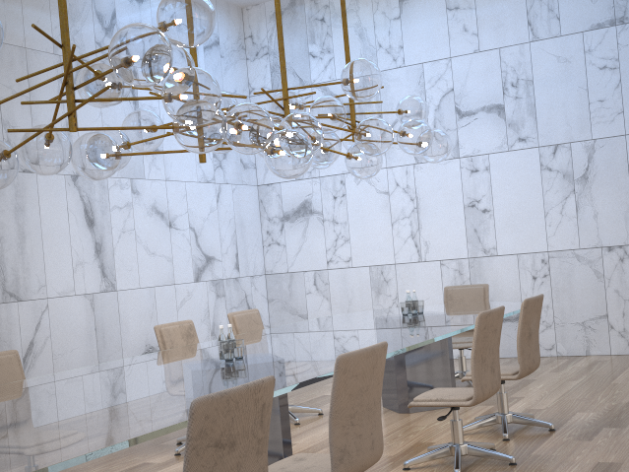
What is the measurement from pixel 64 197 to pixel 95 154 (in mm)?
4320

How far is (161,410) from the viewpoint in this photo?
12.0 feet

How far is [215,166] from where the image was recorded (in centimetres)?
1145

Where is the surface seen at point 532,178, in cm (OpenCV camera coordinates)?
(260, -68, 1037)

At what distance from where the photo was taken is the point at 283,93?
6.25 metres

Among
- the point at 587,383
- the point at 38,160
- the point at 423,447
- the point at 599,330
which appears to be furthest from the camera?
the point at 599,330

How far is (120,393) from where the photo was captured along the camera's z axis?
4.29 meters

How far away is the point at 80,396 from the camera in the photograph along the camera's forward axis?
14.2 ft

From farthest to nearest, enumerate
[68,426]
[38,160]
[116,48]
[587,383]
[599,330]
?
1. [599,330]
2. [587,383]
3. [38,160]
4. [116,48]
5. [68,426]

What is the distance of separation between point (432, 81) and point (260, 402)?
8.41m

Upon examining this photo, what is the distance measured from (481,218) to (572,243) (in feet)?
3.77

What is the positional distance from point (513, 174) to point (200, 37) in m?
6.88

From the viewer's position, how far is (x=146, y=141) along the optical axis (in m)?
5.42

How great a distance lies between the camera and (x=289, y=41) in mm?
11981

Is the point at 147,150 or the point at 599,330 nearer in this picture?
the point at 147,150

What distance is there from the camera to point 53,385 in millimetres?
4871

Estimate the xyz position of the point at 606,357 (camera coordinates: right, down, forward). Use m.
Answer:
(3.34, 1.38, 9.82)

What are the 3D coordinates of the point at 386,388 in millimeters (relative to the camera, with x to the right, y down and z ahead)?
(649, 1378, 7833)

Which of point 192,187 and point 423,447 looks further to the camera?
point 192,187

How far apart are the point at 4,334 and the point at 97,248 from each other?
5.02ft

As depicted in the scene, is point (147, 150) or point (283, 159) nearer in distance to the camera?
point (283, 159)

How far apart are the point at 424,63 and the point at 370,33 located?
0.88 meters

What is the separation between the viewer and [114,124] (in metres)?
9.86
